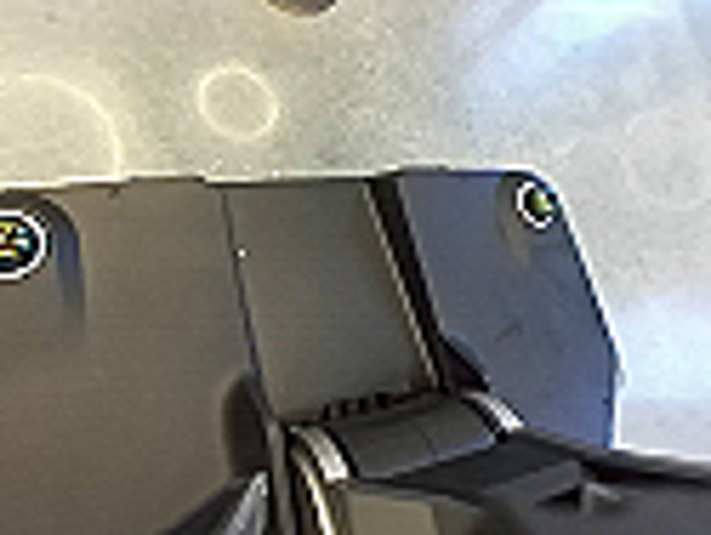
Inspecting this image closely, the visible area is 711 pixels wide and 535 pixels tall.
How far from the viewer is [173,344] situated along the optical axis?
1.371ft

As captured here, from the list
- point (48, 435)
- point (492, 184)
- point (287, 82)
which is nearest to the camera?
point (48, 435)

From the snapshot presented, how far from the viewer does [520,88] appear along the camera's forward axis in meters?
1.085

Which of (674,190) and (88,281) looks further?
(674,190)

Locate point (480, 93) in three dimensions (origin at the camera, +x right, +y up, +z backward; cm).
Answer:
(24.9, 34.8, -104.3)

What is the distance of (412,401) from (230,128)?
0.569 meters

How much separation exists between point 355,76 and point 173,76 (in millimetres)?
318

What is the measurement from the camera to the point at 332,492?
0.342m

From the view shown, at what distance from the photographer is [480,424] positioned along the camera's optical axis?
41.2 centimetres

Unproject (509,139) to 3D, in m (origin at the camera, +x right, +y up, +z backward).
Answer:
(0.310, 0.260, -1.057)

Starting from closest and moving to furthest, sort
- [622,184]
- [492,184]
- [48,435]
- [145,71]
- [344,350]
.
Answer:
[48,435], [344,350], [492,184], [145,71], [622,184]

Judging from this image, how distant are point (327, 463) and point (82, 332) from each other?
0.714 feet

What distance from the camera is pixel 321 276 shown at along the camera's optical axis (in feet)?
1.740

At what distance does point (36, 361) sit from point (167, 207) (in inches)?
6.38

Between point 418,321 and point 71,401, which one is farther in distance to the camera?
point 418,321

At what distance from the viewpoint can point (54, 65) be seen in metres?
0.730

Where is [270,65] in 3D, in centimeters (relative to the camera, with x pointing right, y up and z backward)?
(-14.6, 34.6, -87.6)

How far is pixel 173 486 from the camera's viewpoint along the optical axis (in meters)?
0.387

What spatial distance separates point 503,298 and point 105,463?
16.34 inches

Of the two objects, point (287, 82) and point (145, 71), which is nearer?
point (145, 71)

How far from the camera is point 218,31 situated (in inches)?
33.63

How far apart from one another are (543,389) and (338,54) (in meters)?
0.677

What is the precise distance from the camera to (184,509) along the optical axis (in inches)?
15.14
